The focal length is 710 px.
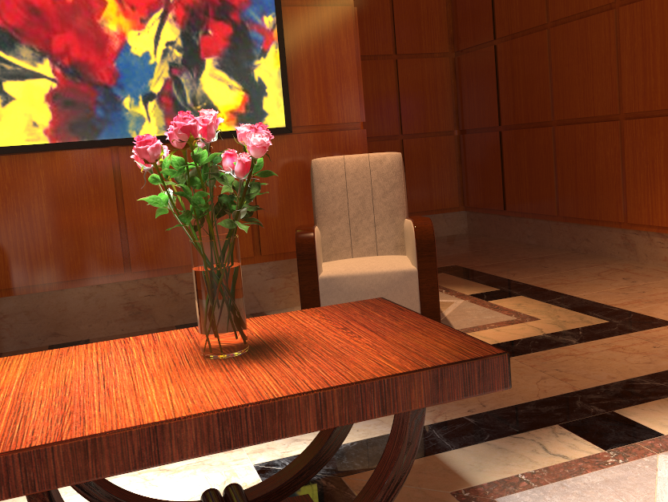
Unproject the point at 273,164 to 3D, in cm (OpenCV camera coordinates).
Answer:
(-38, -55, 450)

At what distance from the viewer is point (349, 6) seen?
4.55 metres

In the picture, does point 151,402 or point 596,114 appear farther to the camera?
point 596,114

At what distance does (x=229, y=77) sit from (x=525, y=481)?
3025 millimetres

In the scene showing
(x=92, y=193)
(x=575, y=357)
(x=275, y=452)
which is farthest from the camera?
(x=92, y=193)

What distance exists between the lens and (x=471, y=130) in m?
7.15

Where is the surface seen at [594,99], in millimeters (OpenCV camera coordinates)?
(1988, -1157, 5342)

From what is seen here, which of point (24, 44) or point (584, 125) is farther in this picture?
point (584, 125)

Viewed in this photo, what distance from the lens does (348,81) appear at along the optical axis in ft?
15.1

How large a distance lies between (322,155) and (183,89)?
97cm

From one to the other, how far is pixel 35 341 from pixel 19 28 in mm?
1777

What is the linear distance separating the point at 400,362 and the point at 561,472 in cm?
88

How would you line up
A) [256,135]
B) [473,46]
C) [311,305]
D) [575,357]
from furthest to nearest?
1. [473,46]
2. [311,305]
3. [575,357]
4. [256,135]

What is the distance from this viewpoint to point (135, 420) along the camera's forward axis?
4.47 feet

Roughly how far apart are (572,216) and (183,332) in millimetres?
4489

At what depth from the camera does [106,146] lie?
13.4 feet

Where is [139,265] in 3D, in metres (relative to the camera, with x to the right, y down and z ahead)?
(-1.17, 0.08, 4.30)

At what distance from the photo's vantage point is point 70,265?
164 inches

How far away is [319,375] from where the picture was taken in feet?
5.03

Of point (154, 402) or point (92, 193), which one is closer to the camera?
point (154, 402)

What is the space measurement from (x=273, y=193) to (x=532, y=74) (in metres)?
2.83

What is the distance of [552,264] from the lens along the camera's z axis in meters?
5.41

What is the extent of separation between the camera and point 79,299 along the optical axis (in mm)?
4243
